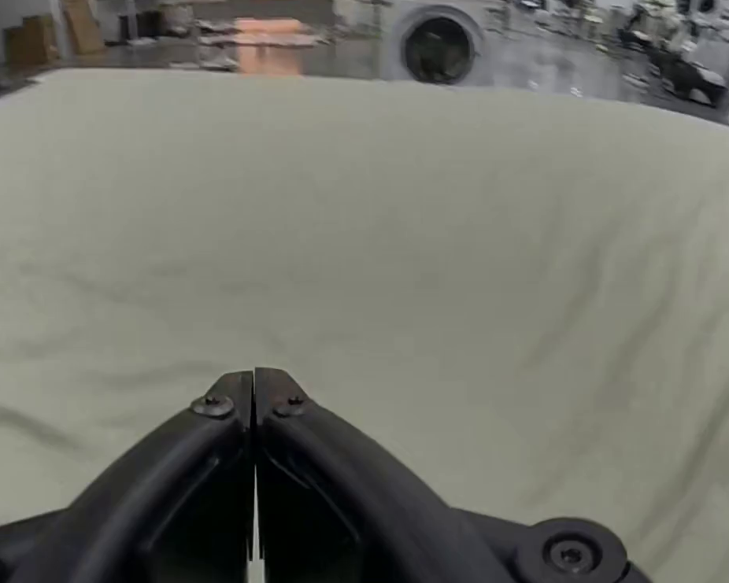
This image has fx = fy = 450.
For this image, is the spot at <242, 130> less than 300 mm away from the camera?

No.

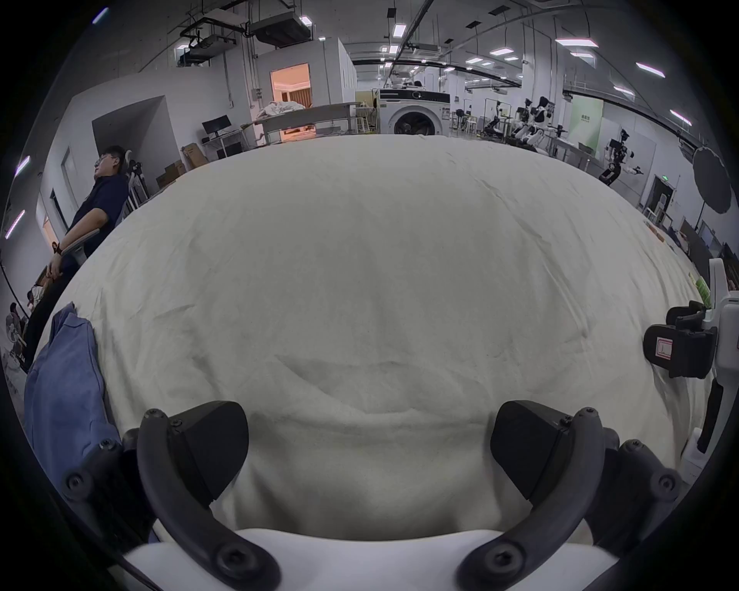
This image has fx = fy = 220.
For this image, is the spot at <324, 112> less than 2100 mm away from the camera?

Yes.

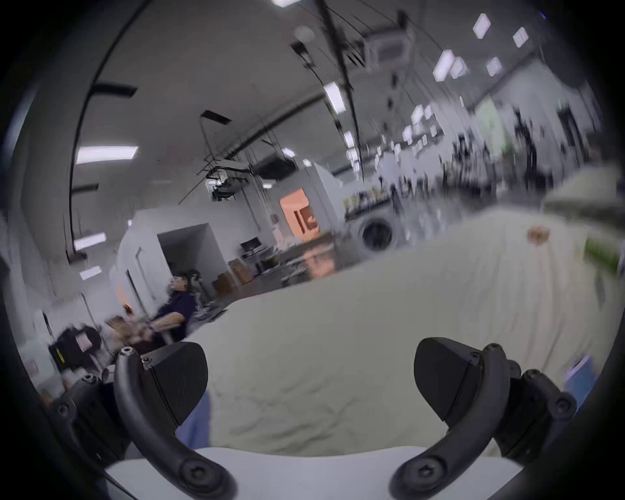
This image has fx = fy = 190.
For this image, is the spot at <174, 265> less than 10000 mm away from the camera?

Yes.

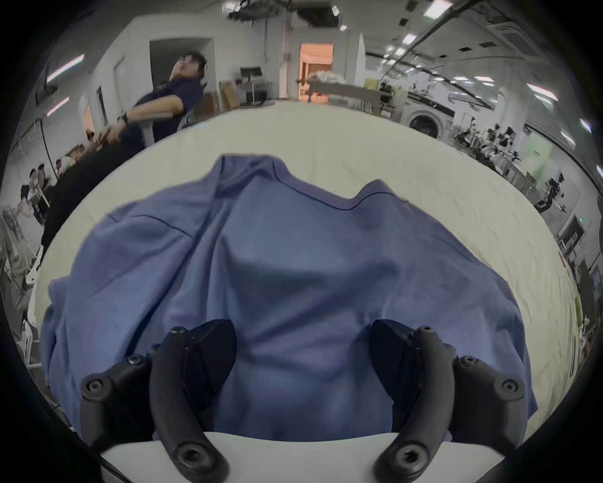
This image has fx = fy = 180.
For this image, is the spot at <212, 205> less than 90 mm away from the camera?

No.

